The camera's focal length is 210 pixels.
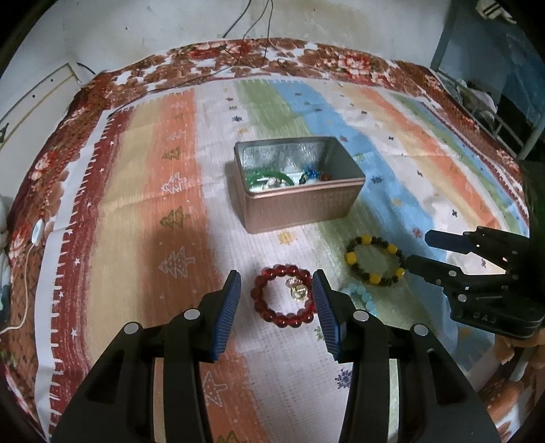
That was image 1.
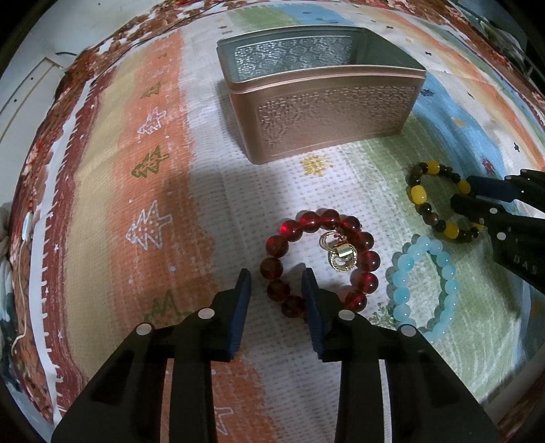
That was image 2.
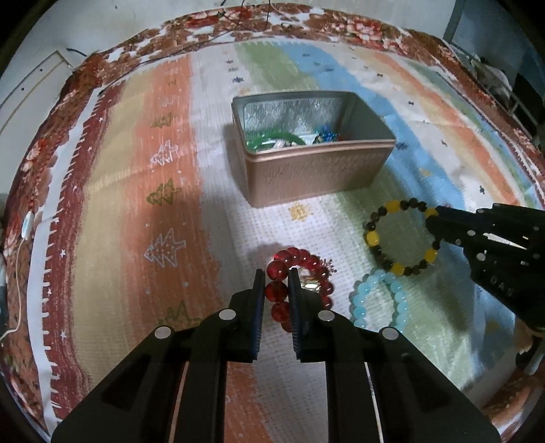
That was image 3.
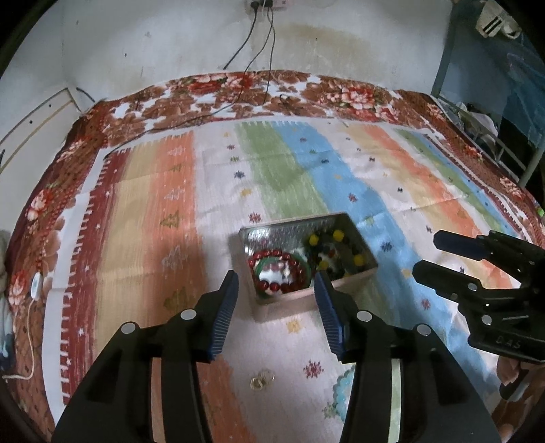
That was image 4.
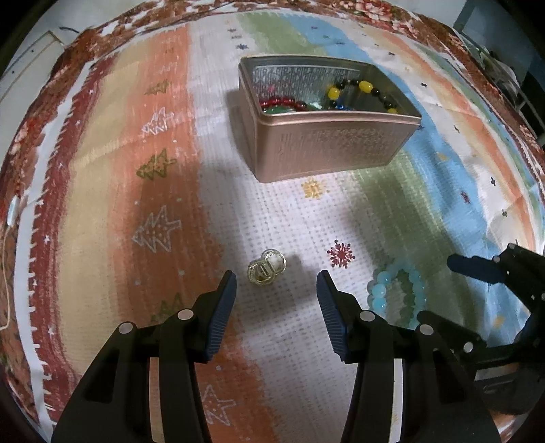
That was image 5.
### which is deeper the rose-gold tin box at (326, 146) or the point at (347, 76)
The point at (347, 76).

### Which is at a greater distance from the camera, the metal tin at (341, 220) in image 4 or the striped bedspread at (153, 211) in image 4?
The striped bedspread.

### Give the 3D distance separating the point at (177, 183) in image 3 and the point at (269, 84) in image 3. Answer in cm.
23.9cm.

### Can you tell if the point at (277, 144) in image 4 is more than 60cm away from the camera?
No.

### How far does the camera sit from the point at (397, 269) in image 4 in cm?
27.5cm.

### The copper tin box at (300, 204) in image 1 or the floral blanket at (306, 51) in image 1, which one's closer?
The copper tin box.

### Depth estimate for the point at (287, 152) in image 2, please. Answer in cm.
14.4cm.

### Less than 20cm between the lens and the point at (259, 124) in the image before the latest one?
No.

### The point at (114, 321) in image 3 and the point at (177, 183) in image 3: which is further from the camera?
The point at (177, 183) in image 3.

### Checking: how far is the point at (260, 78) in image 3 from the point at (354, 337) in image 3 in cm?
40.1cm.

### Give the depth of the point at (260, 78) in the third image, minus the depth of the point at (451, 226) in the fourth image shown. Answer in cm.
-4.8cm.

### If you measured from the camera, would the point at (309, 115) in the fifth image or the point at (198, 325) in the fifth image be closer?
The point at (198, 325) in the fifth image.

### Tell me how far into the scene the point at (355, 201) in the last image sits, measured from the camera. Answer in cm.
17.2cm.

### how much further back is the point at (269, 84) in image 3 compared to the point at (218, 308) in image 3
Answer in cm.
15.0cm.

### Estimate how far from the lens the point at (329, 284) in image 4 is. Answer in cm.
10.2cm.

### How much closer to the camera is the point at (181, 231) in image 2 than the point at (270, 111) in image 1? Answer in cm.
28.5cm.

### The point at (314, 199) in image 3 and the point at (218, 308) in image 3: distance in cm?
13.6cm.

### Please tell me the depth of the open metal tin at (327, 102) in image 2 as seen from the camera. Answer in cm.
10.8cm.

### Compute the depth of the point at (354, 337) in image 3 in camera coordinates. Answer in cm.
6.3cm.

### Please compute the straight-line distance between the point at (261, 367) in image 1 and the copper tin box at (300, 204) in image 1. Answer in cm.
17.2cm.

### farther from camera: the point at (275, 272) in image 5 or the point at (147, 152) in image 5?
The point at (147, 152) in image 5.

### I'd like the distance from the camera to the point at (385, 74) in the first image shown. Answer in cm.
71.5cm.

